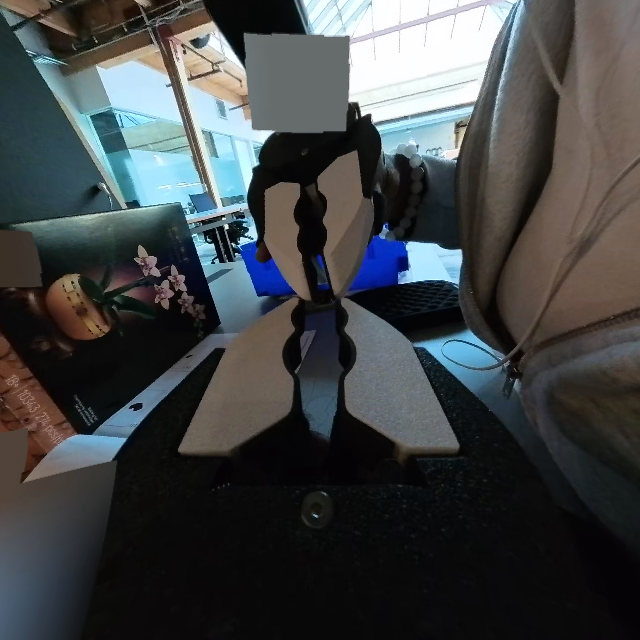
Operator: Estimate the camera's range to point (461, 409). [centimeters] Roughly is fine.
Robot: 7
Operator: Less than 20 cm between the lens and point (198, 300)?
Robot: no
Operator: Let me check the distance from point (403, 403) to point (327, 365). [centimeters] Roughly is fine.
Robot: 23
